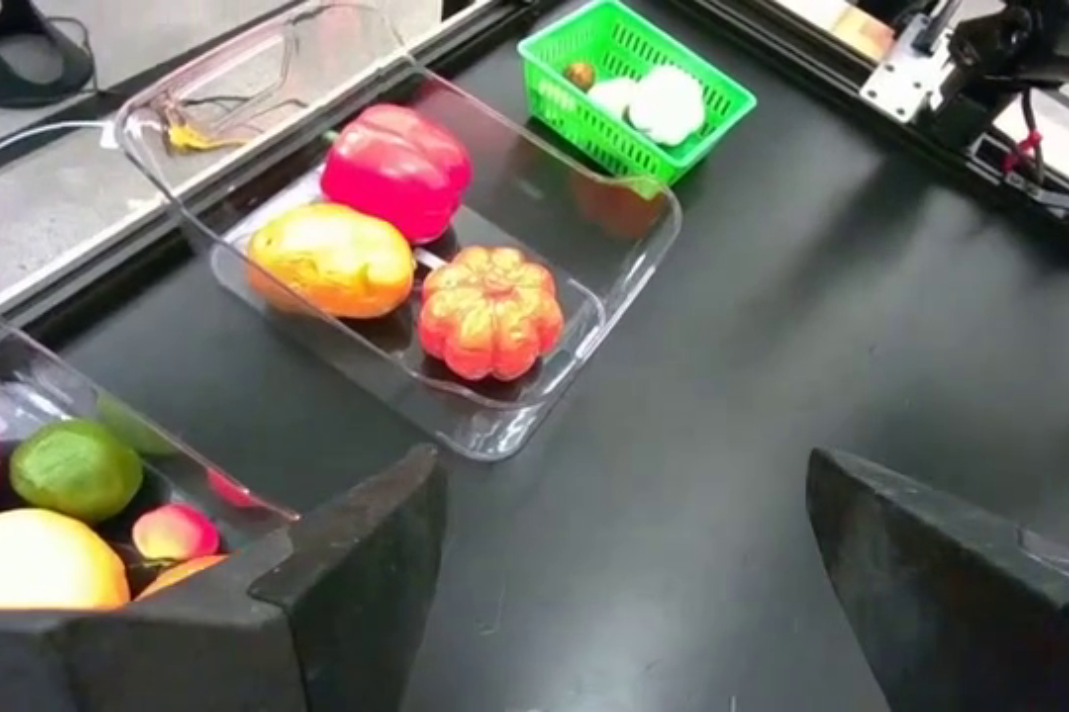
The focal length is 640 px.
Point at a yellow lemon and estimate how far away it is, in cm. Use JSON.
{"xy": [28, 560], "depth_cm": 25.3}
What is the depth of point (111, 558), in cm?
27.4
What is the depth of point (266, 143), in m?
0.408
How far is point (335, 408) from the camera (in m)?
0.366
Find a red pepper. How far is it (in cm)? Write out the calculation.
Pixel: (398, 161)
Edge pixels: (339, 138), (460, 201)
Span in pixels = √((460 - 339)² + (201 - 138)²) = 136 px
Actual span ≈ 7.7 cm
Depth = focal length · actual span / span in pixels = 640 · 7.7 / 136 = 36.2 cm
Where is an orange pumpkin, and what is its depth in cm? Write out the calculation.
Pixel: (491, 317)
Edge pixels: (420, 314), (561, 314)
Span in pixels = 561 - 420 = 141 px
Actual span ≈ 7.8 cm
Depth = focal length · actual span / span in pixels = 640 · 7.8 / 141 = 35.4 cm
